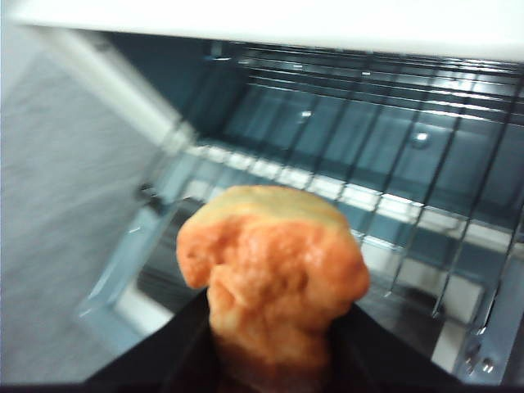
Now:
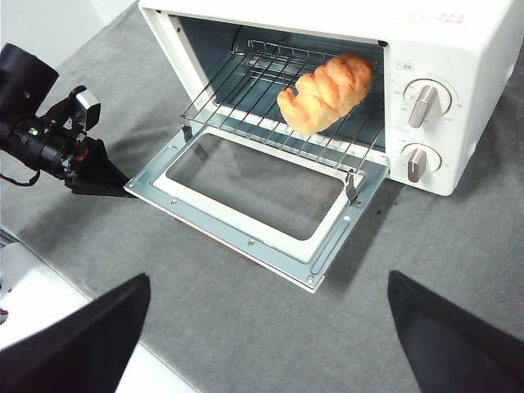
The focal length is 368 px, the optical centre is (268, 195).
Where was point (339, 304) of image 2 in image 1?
out of view
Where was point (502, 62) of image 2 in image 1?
out of view
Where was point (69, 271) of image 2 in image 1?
out of view
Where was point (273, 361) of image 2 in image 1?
out of view
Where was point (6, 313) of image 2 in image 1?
out of view
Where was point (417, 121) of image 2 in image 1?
out of view
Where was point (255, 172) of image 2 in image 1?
hidden
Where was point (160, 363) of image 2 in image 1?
out of view
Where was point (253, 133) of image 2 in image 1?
hidden
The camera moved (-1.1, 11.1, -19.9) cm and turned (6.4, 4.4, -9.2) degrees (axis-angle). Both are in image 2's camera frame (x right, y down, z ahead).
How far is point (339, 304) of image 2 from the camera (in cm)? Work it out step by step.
In image 1: out of view, so can't triangulate
Depth by eye ≈ 37.4 cm
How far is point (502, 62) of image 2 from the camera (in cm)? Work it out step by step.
In image 1: out of view, so can't triangulate
Depth by eye ≈ 33.4 cm
